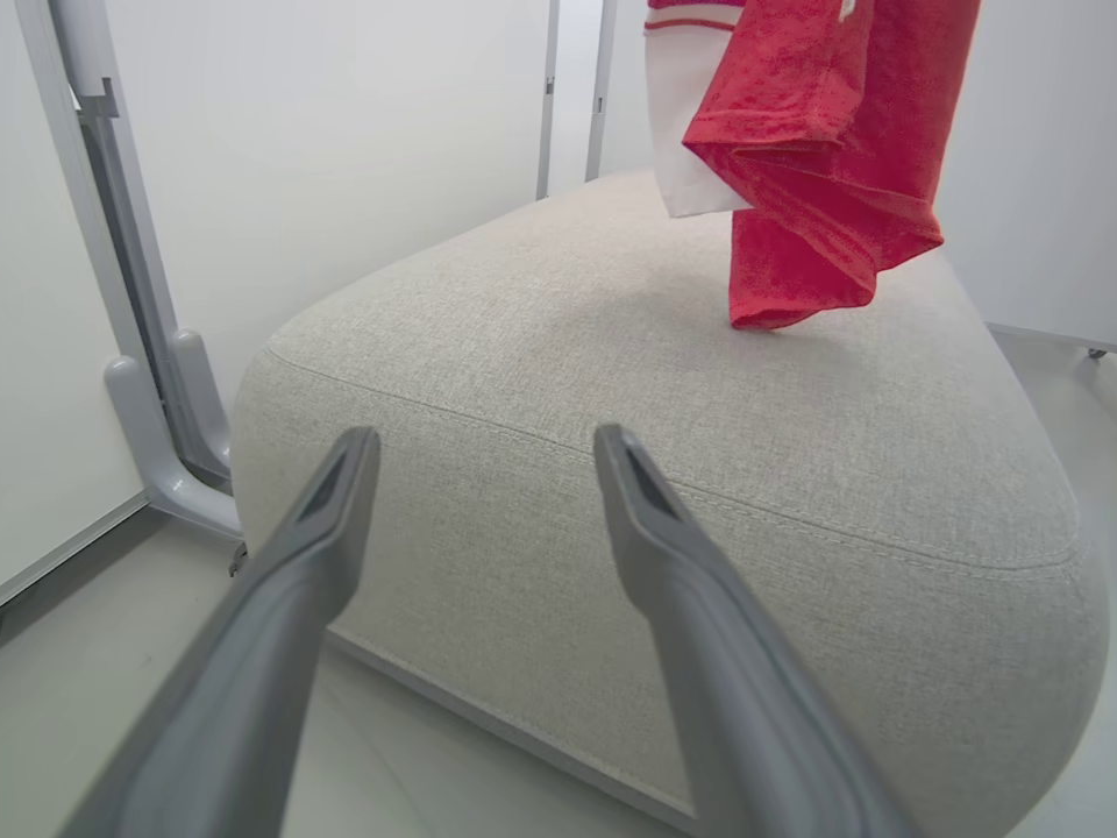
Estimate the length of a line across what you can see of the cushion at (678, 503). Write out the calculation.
Real size ≈ 51.0 cm
Edge pixels: (243, 380), (1107, 625)
Size in pixels = √((1107 - 243)² + (625 - 380)²) = 898 px
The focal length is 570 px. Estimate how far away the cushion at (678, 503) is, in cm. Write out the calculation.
Distance = focal length × real size / size in pixels = 570 × 51.0 / 898 = 32.4 cm
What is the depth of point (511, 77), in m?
1.182
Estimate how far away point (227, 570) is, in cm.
65.1
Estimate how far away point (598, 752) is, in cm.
36.3
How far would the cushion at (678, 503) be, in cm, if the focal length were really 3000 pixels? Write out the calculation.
Distance = focal length × real size / size in pixels = 3000 × 51.0 / 898 = 170.4 cm
